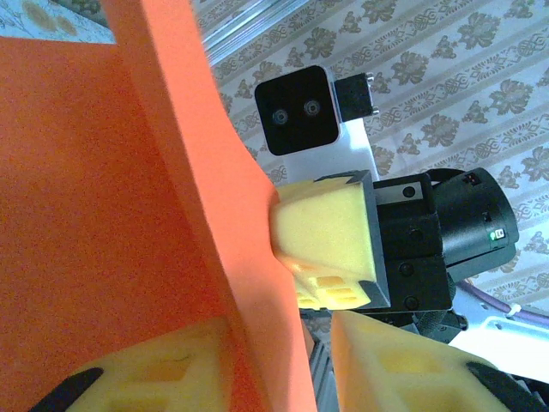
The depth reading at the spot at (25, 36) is 39 centimetres.
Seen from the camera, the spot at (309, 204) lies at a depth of 10 centimetres.
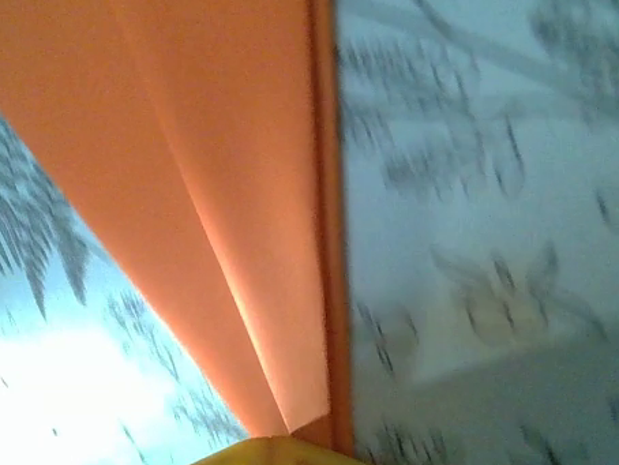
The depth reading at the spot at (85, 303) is 11 centimetres.
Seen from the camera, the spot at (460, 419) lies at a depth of 7 centimetres.
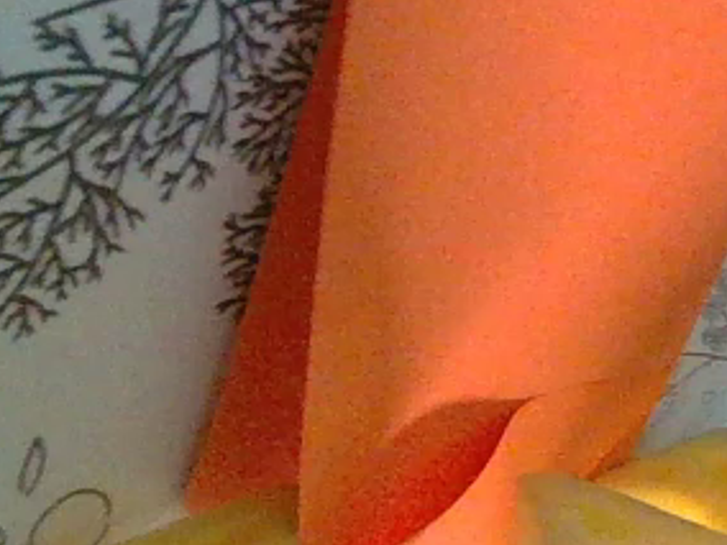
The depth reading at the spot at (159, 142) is 7 centimetres.
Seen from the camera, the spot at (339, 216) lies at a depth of 9 centimetres.
